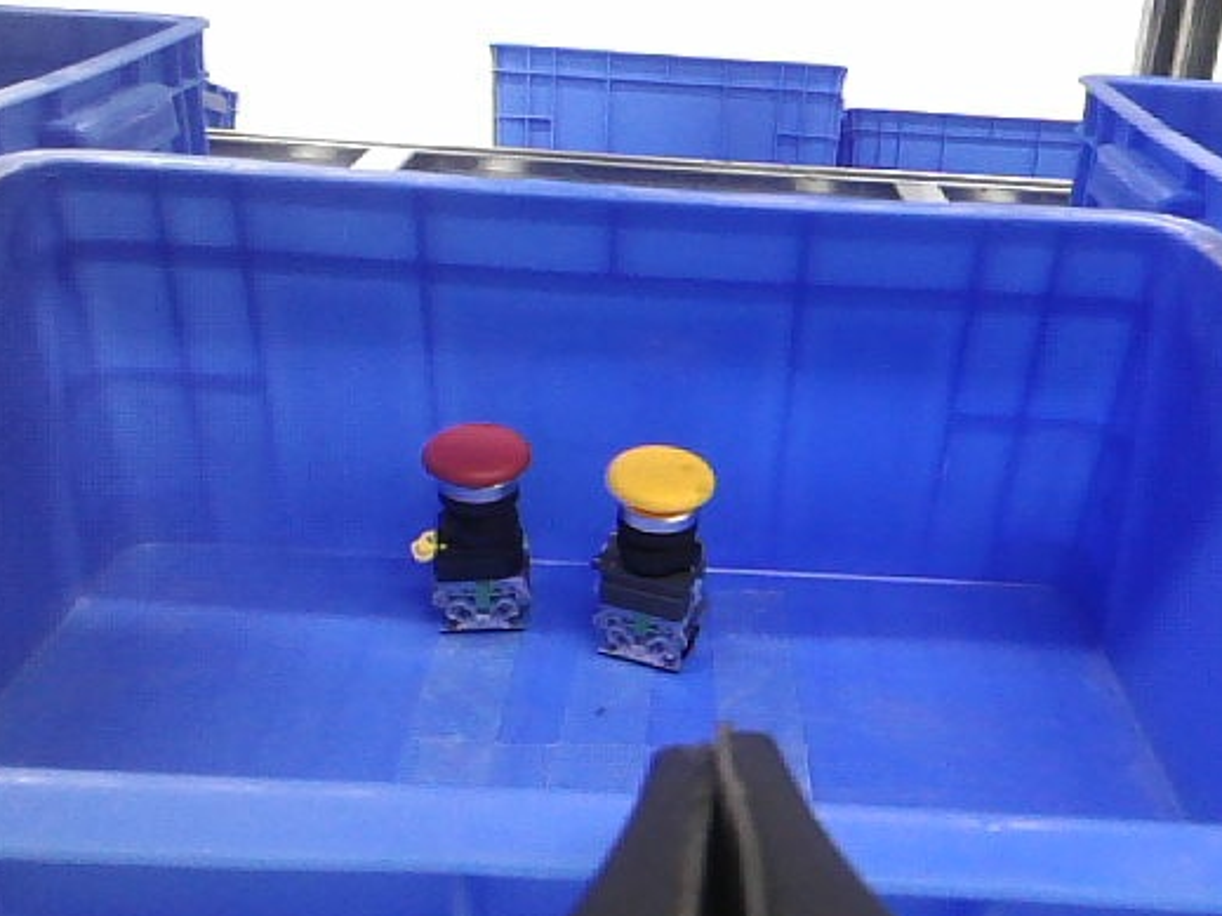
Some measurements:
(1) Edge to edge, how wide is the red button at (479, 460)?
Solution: 3.8 centimeters
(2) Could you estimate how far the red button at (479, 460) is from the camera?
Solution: 40.5 centimeters
